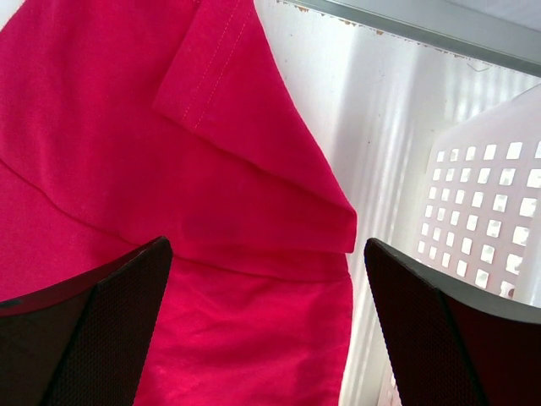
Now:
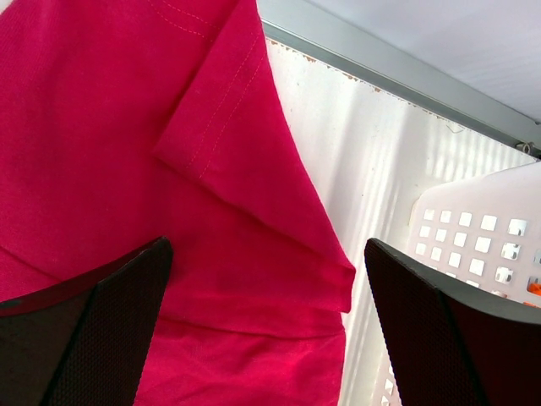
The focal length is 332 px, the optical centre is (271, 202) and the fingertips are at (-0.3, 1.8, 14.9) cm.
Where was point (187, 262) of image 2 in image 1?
[191, 207]
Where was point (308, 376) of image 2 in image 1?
[316, 320]
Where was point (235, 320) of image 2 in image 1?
[238, 261]
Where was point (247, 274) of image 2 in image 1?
[248, 218]
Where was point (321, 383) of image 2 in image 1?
[330, 328]
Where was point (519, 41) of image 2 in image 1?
out of view
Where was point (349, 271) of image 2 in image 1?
[350, 213]
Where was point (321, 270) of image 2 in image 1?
[322, 213]
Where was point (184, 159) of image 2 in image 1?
[179, 112]
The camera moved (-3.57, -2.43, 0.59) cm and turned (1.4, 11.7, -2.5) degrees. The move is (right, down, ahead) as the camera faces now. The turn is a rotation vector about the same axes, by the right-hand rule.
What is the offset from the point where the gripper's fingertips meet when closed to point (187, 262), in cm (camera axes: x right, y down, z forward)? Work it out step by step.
In image 1: (191, 207)
Lens distortion: small
With the camera's turn undone = (191, 207) rotated by (-1.4, -11.7, 2.5) degrees = (114, 211)
Shift in x = 114 - 187 = -73 px
Pixels from centre = 114 - 271 = -157 px
Depth = (focal length * move right - pixels from centre * move ahead) / shift = (332 * (-3.57) - (-157) * 0.59) / (-73) = (-1185.24 - (-92.63)) / (-73) = -1092.61 / (-73) = 15.0 cm
Right of the camera = (x - centre x) * depth / focal length = (187 - 271) * 15.0 / 332 = -3.8 cm
Down from the camera = (y - centre y) * depth / focal length = (262 - 202) * 15.0 / 332 = 2.7 cm
Offset = (right, down, depth) - fingertips = (-3.8, 2.7, 15.0) - (-0.3, 1.8, 14.9) = (-3.5, 0.9, 0.1) cm
Would the fingertips close on that exact spot? maybe
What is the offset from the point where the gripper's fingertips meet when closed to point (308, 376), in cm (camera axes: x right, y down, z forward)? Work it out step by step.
In image 1: (316, 320)
Lens distortion: small
With the camera's turn undone = (316, 320) rotated by (-1.4, -11.7, 2.5) degrees = (243, 329)
Shift in x = 243 - 308 = -65 px
Pixels from centre = 243 - 271 = -28 px
Depth = (focal length * move right - pixels from centre * move ahead) / shift = (332 * (-3.57) - (-28) * 0.59) / (-65) = (-1185.24 - (-16.52)) / (-65) = -1168.72 / (-65) = 18.0 cm
Right of the camera = (x - centre x) * depth / focal length = (308 - 271) * 18.0 / 332 = 2.0 cm
Down from the camera = (y - centre y) * depth / focal length = (376 - 202) * 18.0 / 332 = 9.4 cm
Offset = (right, down, depth) - fingertips = (2.0, 9.4, 18.0) - (-0.3, 1.8, 14.9) = (2.3, 7.6, 3.1) cm
Would the fingertips close on that exact spot? no
